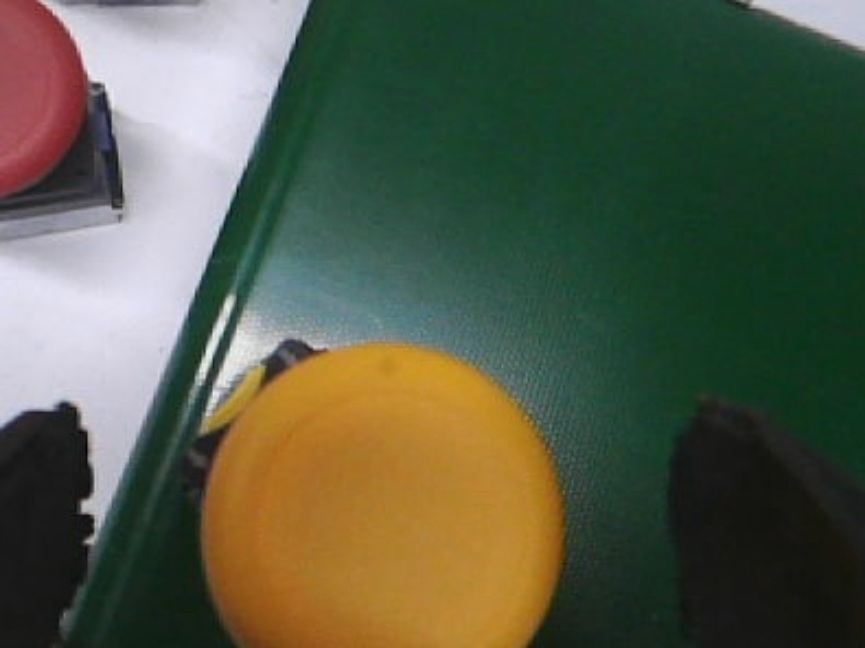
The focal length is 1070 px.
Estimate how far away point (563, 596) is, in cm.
18.7
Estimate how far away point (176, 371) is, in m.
0.19
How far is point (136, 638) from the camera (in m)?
0.17
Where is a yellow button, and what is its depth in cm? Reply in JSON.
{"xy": [382, 519], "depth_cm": 12.1}
